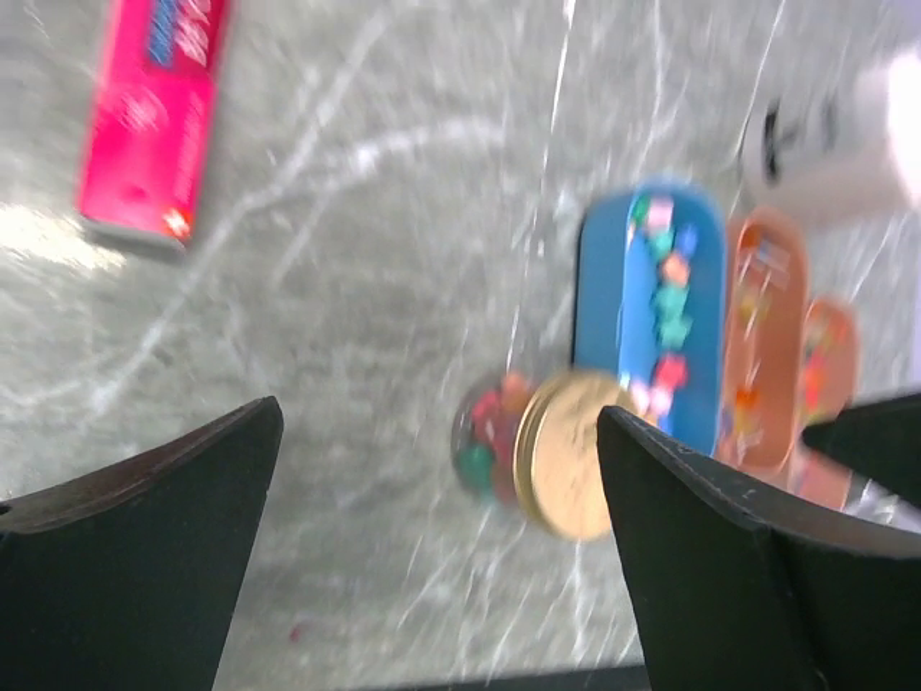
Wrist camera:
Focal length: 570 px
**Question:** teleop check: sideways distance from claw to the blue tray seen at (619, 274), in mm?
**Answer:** Approximately 97 mm right.

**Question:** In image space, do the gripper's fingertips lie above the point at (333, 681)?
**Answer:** Yes.

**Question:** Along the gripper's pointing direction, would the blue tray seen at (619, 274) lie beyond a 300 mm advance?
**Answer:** No

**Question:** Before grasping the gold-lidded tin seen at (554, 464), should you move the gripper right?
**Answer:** Yes

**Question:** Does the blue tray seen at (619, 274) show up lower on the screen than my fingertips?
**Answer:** No.

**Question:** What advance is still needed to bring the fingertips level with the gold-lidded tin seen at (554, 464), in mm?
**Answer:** Around 46 mm to go.

